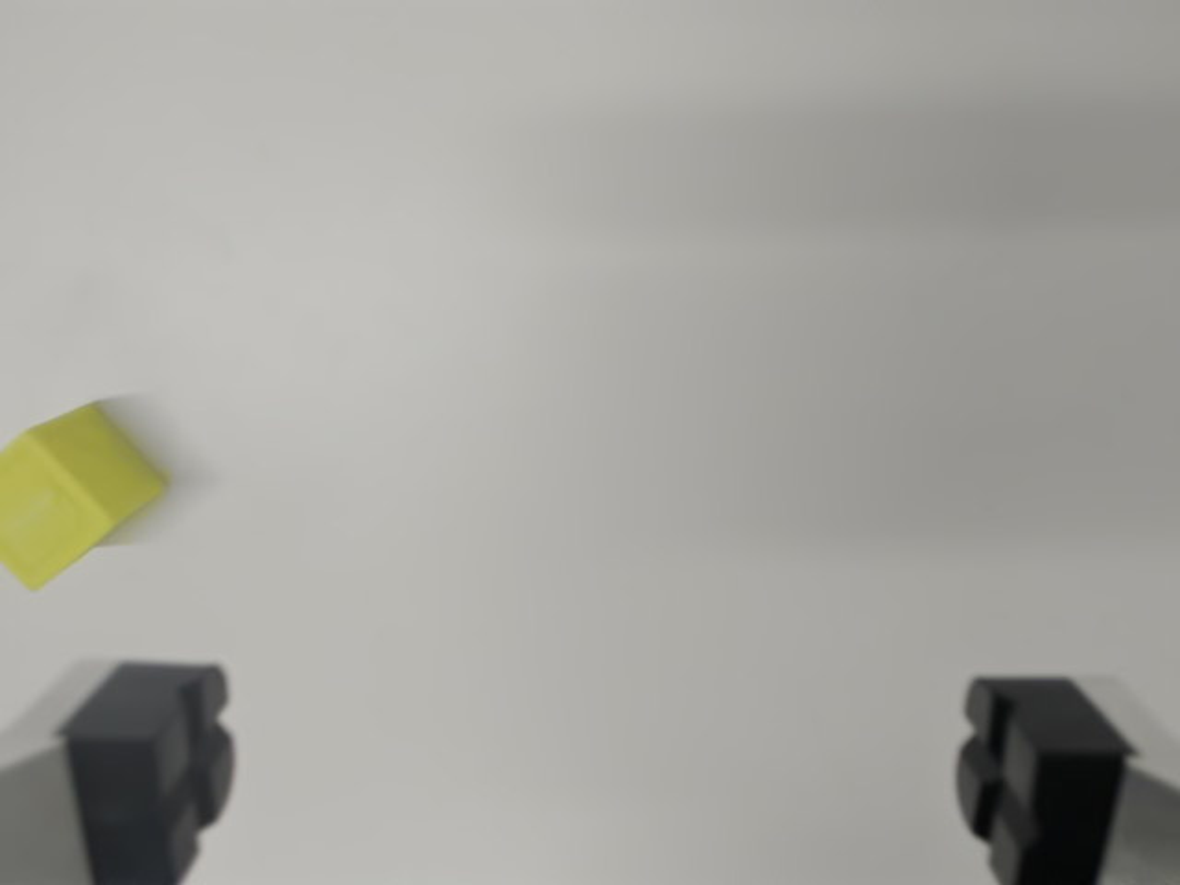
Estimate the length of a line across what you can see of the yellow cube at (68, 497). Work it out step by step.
Physical size ≈ 5.6 cm
Edge pixels: (23, 434), (102, 543)
Size in pixels = √((102 − 23)² + (543 − 434)²) = 135 px
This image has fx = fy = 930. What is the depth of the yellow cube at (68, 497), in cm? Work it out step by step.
Depth = focal length × physical size / size in pixels = 930 × 5.6 / 135 = 38.6 cm
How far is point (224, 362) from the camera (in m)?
0.44
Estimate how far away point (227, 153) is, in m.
0.42
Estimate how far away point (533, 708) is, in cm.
48.7
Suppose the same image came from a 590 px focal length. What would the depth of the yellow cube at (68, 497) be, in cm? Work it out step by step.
Depth = focal length × physical size / size in pixels = 590 × 5.6 / 135 = 24.5 cm
